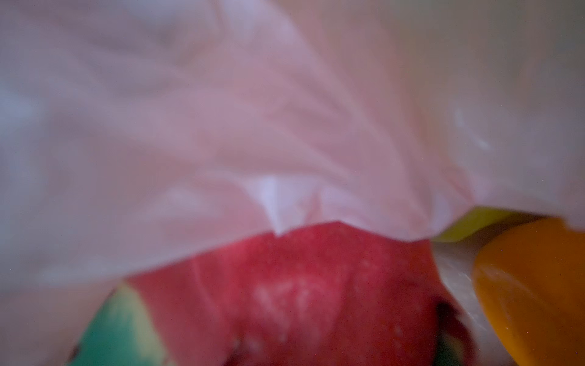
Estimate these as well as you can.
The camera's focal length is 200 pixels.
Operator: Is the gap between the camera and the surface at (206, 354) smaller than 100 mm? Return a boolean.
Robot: true
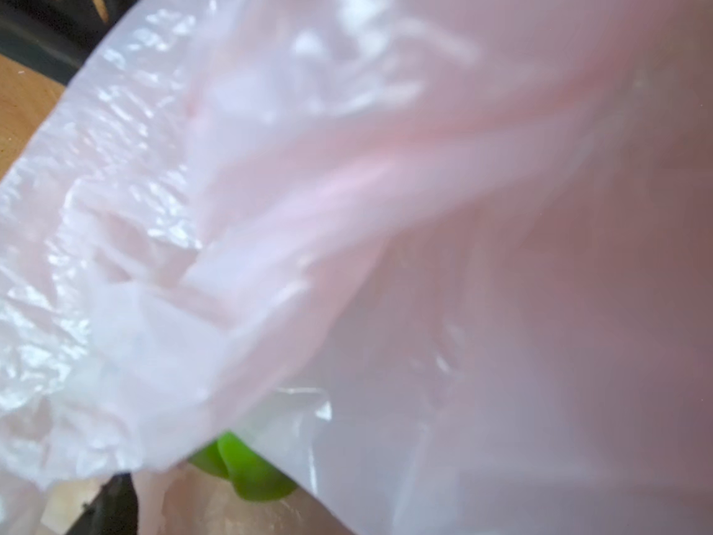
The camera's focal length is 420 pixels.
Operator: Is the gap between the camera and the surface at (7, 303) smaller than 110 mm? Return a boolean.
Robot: true
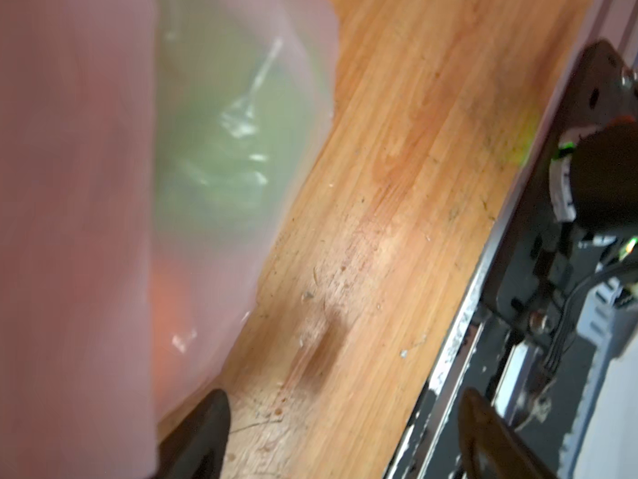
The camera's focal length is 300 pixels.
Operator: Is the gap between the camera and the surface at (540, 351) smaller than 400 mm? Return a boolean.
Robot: true
